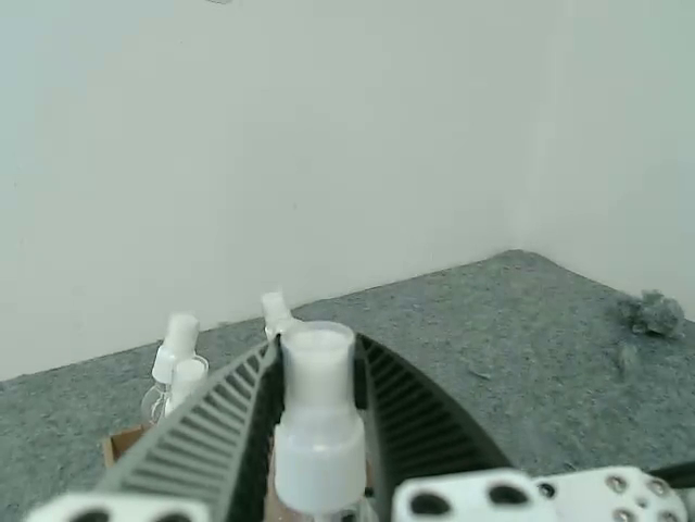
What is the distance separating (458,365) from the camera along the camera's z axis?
441 mm

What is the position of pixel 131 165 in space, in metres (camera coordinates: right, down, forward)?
(-0.190, -0.087, 0.438)

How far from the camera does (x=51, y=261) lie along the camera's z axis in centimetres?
43.8

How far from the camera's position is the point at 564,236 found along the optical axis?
67.7cm

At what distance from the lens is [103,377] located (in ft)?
1.396

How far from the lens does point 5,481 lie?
32.8 centimetres

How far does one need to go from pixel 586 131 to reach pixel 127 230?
546mm

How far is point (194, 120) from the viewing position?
44.7 centimetres

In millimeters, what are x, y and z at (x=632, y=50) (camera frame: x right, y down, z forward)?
(323, -241, 554)

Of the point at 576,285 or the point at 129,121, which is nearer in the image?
the point at 129,121

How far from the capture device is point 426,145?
582 mm

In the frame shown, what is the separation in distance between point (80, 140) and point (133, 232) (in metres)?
0.092

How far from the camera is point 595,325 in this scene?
1.665 ft

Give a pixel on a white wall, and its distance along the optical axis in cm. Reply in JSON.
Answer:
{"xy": [327, 131], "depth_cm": 51.2}

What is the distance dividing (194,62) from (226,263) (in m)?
0.198

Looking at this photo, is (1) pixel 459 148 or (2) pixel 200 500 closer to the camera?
(2) pixel 200 500

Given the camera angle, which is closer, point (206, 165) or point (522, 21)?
point (206, 165)

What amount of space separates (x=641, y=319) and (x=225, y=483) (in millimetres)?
554
